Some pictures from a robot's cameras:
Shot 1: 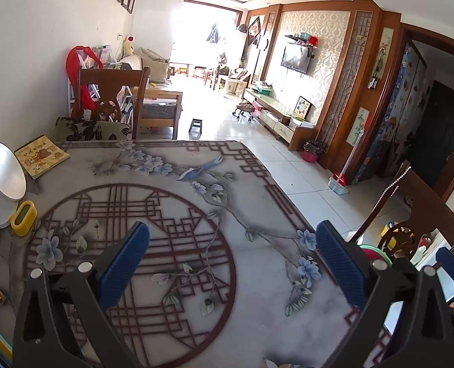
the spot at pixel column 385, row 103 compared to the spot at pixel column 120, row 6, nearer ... The spot at pixel column 120, row 6
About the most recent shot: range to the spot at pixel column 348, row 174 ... 2.16 metres
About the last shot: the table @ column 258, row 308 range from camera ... 0.31 metres
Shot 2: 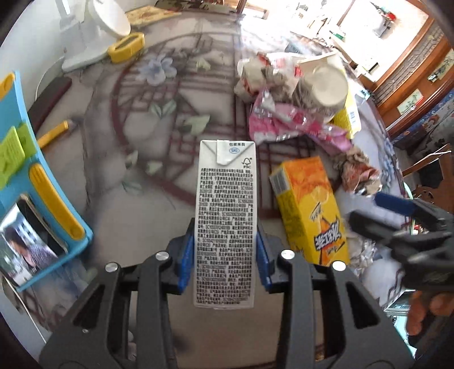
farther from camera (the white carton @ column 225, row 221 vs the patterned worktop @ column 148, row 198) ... The patterned worktop
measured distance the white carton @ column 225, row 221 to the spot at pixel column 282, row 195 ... 0.09 metres
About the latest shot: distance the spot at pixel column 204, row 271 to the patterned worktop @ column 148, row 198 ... 0.11 metres
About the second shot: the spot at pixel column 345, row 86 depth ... 0.13 metres
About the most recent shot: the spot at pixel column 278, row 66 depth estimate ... 0.23 metres
